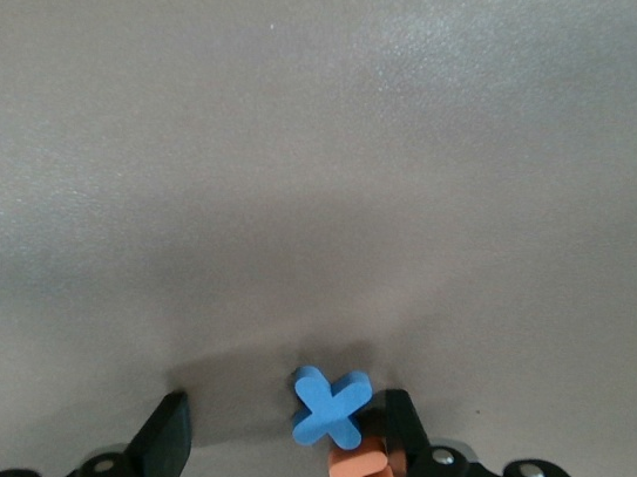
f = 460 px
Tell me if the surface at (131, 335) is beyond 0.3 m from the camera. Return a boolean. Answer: false
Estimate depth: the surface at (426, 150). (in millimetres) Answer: 133
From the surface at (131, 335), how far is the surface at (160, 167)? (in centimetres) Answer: 5.5
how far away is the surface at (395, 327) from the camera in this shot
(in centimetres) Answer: 14.4
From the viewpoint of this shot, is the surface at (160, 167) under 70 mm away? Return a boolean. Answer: false
